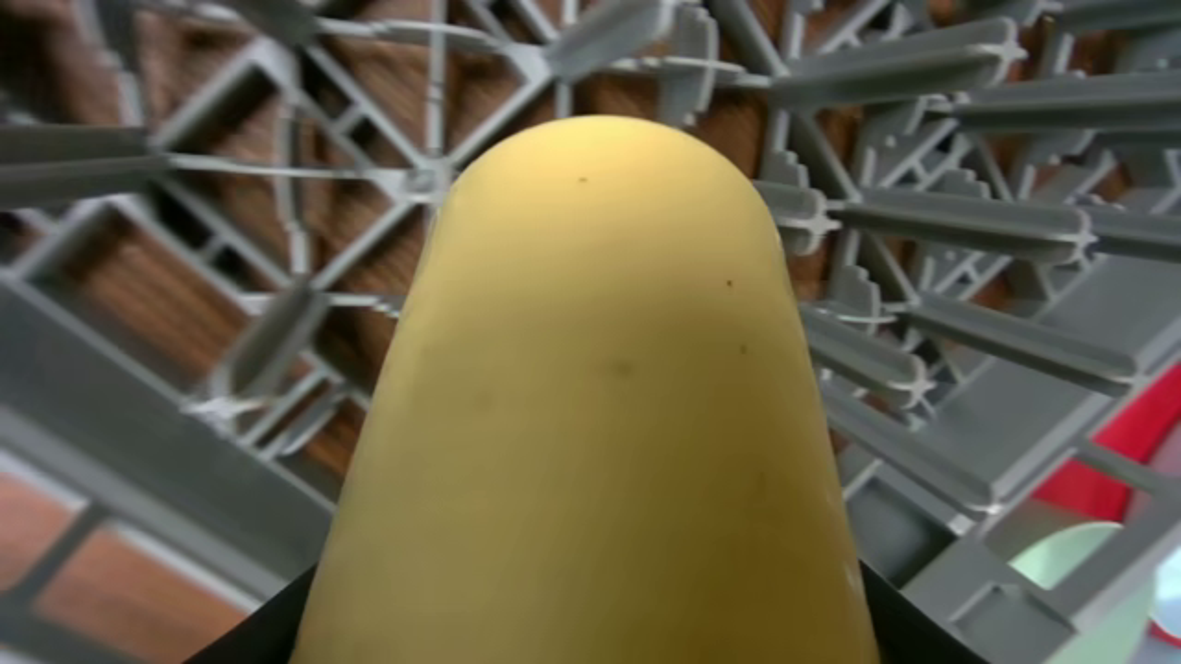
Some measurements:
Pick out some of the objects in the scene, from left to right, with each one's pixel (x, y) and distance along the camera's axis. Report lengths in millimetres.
gray plastic dish rack: [997, 192]; 229 mm
red plastic object: [1135, 434]; 316 mm

